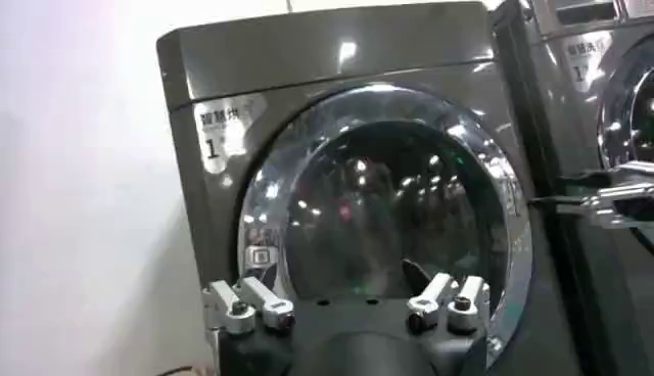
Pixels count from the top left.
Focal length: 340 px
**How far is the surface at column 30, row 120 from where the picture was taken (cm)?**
~120.5 cm.

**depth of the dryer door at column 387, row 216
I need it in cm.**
~62.2 cm.

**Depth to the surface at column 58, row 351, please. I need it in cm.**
~112.4 cm.

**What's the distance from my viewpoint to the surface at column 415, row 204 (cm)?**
~63.1 cm.

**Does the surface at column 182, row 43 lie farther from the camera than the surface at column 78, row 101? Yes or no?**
No.

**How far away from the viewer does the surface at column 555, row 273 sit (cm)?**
~67.4 cm.

